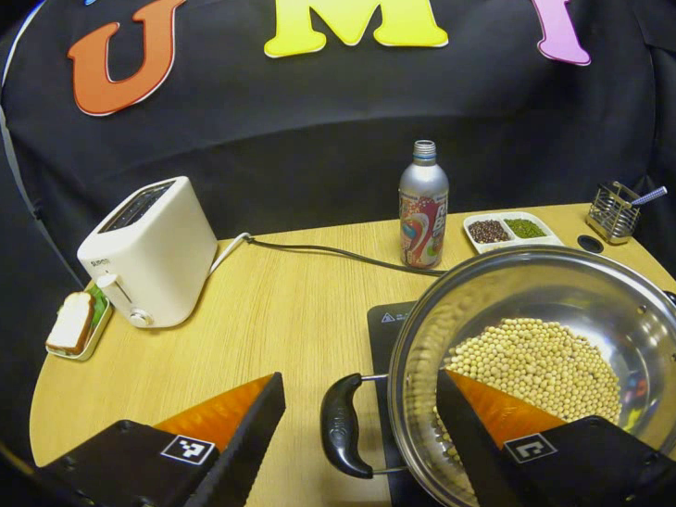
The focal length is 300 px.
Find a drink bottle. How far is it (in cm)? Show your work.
Location: (423, 206)
Endpoints: (399, 204), (447, 204)
Span in the image = 447 - 399 = 48 px
Physical span ≈ 5.6 cm
Distance = focal length · physical span / span in the image = 300 · 5.6 / 48 = 35.0 cm
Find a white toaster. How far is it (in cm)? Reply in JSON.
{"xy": [150, 252], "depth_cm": 27.9}
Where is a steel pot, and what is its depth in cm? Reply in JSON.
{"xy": [545, 369], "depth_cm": 19.0}
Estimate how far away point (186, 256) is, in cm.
36.1
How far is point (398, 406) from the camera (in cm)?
13.6
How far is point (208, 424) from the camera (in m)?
0.08
